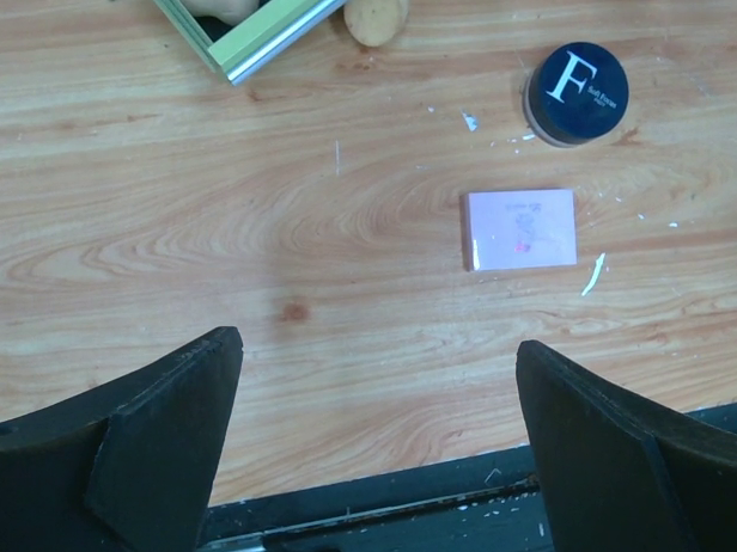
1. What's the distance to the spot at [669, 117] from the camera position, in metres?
0.366 m
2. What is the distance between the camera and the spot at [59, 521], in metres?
0.068 m
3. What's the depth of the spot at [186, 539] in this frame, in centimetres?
11.3 cm
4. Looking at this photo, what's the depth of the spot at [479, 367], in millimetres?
349 mm
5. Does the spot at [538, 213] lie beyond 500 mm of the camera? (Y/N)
N
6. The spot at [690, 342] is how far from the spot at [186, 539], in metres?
0.375 m
